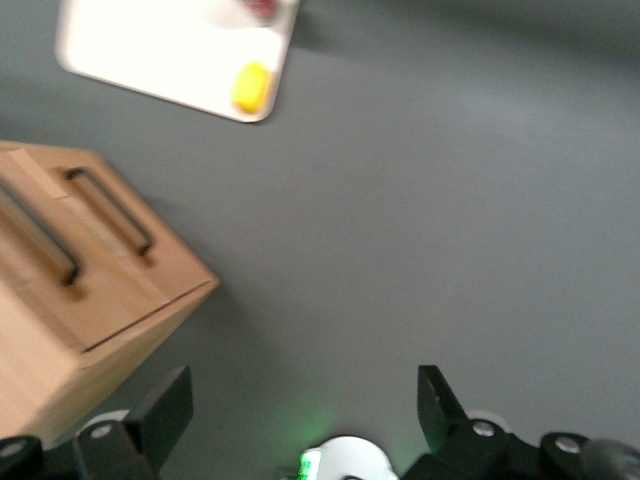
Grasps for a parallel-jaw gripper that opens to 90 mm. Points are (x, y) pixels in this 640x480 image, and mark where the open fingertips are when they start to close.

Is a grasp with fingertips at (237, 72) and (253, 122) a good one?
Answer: Yes

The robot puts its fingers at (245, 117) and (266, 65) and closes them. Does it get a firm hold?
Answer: Yes

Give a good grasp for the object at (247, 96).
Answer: [[229, 84], [276, 96]]

